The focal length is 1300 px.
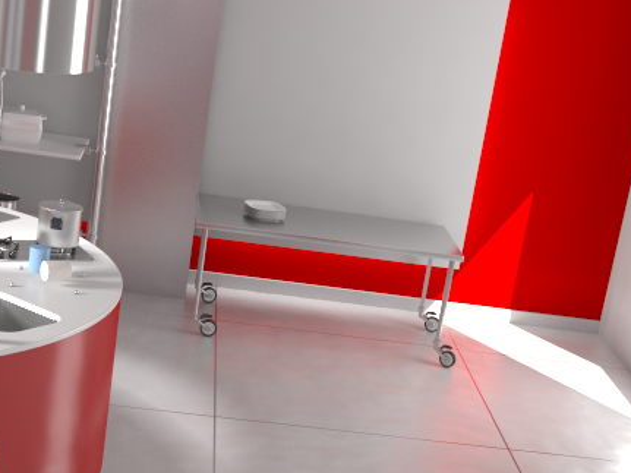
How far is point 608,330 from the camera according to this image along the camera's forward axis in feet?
28.1

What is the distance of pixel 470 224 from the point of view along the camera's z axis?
28.0 ft

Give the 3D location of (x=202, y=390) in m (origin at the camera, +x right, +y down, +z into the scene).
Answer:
(-0.58, 0.80, 6.70)

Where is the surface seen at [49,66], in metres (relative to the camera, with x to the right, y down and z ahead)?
(-1.08, -0.69, 5.33)

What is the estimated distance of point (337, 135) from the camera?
8006 mm

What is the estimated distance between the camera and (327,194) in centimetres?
810

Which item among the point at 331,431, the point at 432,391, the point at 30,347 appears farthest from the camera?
the point at 432,391

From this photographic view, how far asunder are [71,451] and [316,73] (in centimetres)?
362

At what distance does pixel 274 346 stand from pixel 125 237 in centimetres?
122

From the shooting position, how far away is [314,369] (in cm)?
725

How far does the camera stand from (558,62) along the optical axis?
829 centimetres

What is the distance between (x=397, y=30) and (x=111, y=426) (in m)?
3.14

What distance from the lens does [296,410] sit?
21.7ft

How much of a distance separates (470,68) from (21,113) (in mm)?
2685

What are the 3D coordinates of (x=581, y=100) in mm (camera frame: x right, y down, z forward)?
(1712, -872, 8360)

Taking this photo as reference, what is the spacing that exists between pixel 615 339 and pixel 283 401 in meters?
2.73

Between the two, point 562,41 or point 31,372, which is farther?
point 562,41

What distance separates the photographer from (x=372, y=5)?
7817 millimetres

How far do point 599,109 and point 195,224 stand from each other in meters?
2.83

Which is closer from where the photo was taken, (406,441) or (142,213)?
(406,441)

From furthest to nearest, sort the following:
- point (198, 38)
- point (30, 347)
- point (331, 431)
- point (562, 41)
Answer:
1. point (562, 41)
2. point (198, 38)
3. point (331, 431)
4. point (30, 347)

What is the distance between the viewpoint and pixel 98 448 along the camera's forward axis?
5225mm
